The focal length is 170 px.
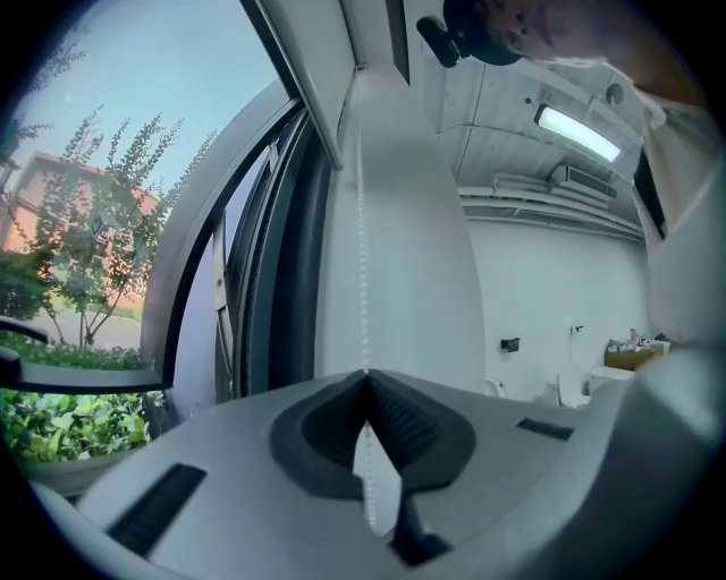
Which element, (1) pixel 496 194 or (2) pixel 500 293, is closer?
(1) pixel 496 194

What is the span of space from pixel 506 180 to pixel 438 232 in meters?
2.224

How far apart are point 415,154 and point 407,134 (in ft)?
0.275

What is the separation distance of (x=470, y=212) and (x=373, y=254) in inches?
86.14

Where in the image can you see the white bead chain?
(363, 250)

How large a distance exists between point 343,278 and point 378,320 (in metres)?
0.079

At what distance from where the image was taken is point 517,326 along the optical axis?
1.492 meters

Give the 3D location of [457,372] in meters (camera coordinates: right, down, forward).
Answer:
(0.119, 0.107, 0.189)

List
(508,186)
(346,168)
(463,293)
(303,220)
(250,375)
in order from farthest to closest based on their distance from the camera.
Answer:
(508,186) → (346,168) → (303,220) → (463,293) → (250,375)

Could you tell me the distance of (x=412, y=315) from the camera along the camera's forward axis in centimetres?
21.7

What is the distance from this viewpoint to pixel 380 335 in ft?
0.717

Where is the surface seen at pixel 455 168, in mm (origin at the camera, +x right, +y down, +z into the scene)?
(1001, -1324, 1515)

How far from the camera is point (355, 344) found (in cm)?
22.1

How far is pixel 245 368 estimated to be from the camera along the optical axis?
154mm

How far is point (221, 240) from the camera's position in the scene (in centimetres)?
23.1

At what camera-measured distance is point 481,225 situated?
6.044ft

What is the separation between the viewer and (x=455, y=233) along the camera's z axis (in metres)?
0.228

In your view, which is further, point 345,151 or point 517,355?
point 517,355
